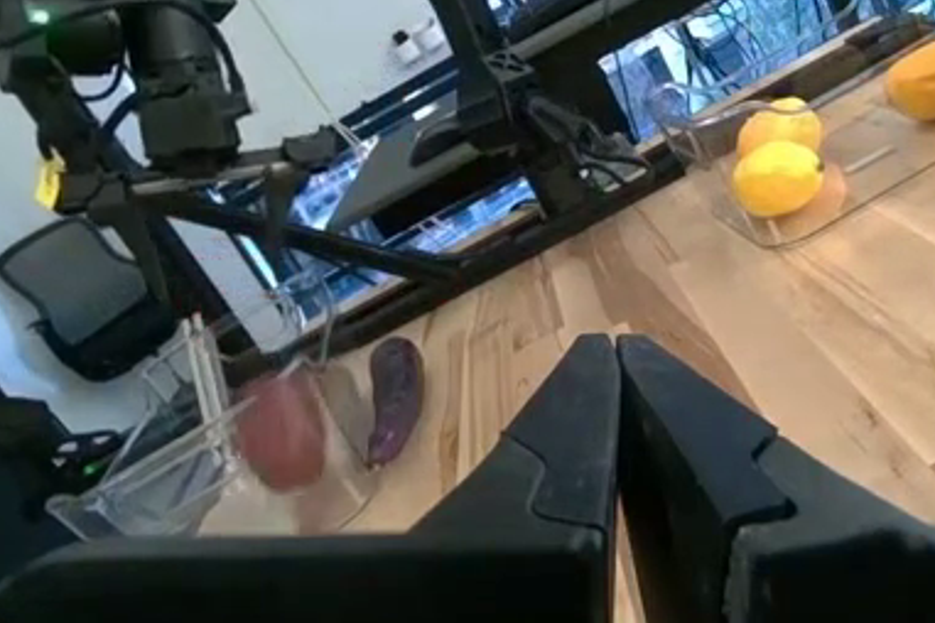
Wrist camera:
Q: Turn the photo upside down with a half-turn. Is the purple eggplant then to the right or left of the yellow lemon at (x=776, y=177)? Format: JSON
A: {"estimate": "right"}
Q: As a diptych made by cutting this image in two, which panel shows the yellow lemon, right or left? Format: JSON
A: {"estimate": "right"}
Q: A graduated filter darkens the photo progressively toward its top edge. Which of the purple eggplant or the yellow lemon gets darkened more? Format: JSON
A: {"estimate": "the yellow lemon"}
